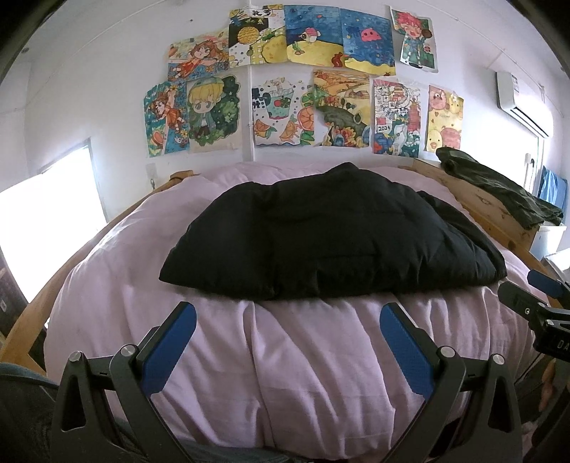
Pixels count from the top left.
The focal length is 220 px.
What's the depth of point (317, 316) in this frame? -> About 232 millimeters.
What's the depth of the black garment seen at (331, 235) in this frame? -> About 238 millimeters.
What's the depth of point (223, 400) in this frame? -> About 158 millimeters.
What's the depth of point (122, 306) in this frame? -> About 212 millimeters.
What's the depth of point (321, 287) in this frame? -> About 228 millimeters.
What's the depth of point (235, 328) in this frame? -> About 212 millimeters.
